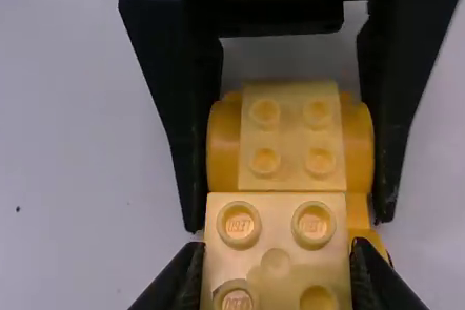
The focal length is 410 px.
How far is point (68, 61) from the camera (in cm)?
19.2
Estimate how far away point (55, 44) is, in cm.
19.7
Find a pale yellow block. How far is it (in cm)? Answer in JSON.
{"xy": [276, 302], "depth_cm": 8.4}
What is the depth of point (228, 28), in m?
0.16
